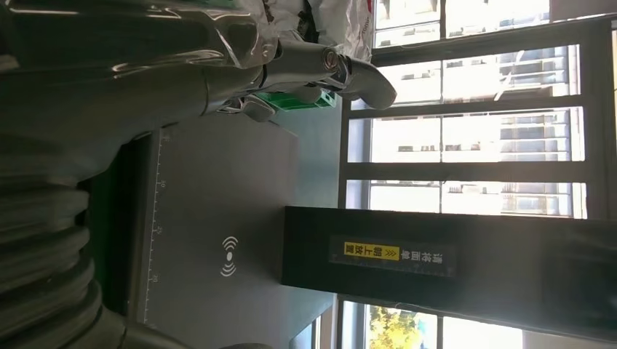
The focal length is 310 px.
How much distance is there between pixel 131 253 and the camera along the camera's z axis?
287 millimetres

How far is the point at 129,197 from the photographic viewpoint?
0.291 meters
